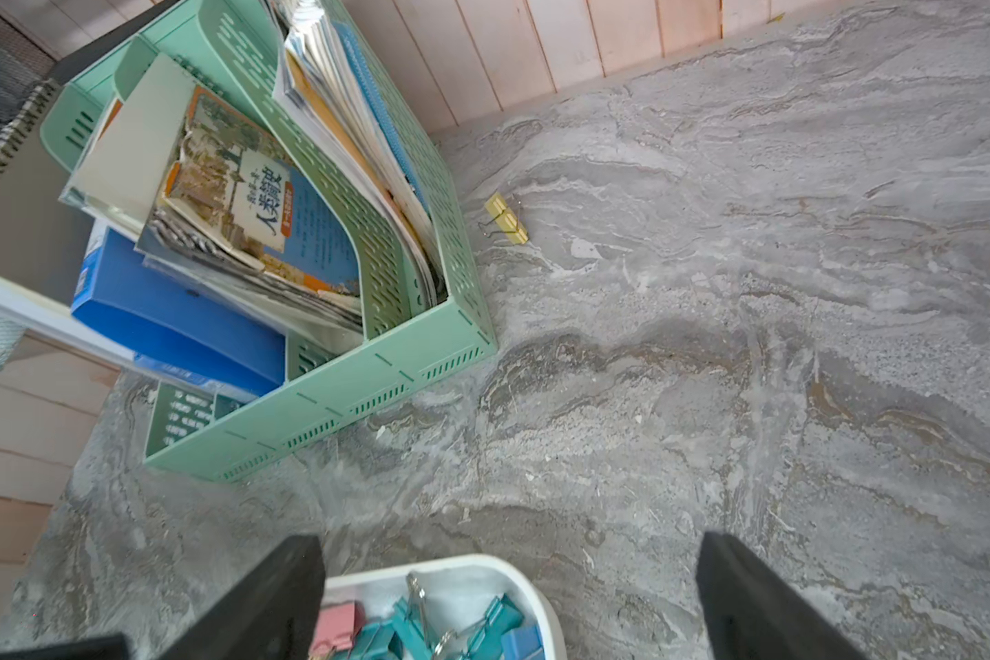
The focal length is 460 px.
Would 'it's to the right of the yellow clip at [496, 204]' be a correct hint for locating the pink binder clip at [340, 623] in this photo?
No.
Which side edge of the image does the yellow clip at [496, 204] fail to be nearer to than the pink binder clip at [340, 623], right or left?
Left.
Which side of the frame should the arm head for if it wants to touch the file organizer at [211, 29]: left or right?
Left.
